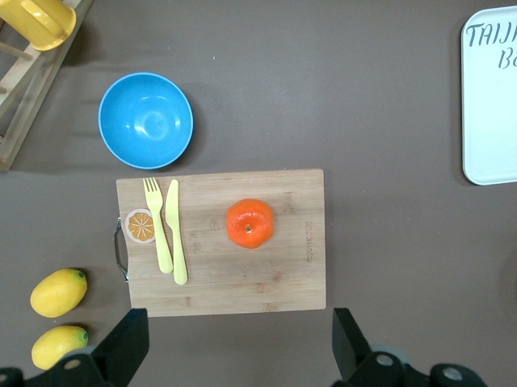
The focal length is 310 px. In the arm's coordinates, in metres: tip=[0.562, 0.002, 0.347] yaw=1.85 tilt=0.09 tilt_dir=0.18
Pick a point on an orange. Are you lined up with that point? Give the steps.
Orange: at (250, 227)
Going straight down, the gripper lands at: (256, 201)
Gap right in the picture ≈ -0.007 m
Gap up in the picture ≈ -0.033 m
Picture right, in the arm's axes = (cos(yaw), sin(yaw)) = (cos(1.85), sin(1.85)) = (-0.276, 0.961)
Picture up, in the arm's axes = (-sin(yaw), cos(yaw)) = (-0.961, -0.276)
Move = gap right × picture right + gap up × picture up = -0.007 × (-0.276, 0.961) + (-0.033) × (-0.961, -0.276) = (0.034, 0.002) m
New position = tip + move = (0.562, 0.002) + (0.034, 0.002) = (0.596, 0.004) m
Length of the move = √(0.034² + 0.002²) = 0.034 m
Lined up (within 0.02 m)? 0.034 ≥ 0.02, so no
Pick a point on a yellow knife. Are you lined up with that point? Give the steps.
Yellow knife: at (171, 203)
Going straight down, the gripper lands at: (256, 201)
Gap right in the picture ≈ -0.136 m
Gap up in the picture ≈ -0.007 m
Picture right, in the arm's axes = (cos(yaw), sin(yaw)) = (cos(1.85), sin(1.85)) = (-0.276, 0.961)
Picture up, in the arm's axes = (-sin(yaw), cos(yaw)) = (-0.961, -0.276)
Move = gap right × picture right + gap up × picture up = -0.136 × (-0.276, 0.961) + (-0.007) × (-0.961, -0.276) = (0.044, -0.129) m
New position = tip + move = (0.562, 0.002) + (0.044, -0.129) = (0.606, -0.127) m
Length of the move = √(0.044² + (-0.129)²) = 0.136 m
Lined up (within 0.02 m)? 0.136 ≥ 0.02, so no
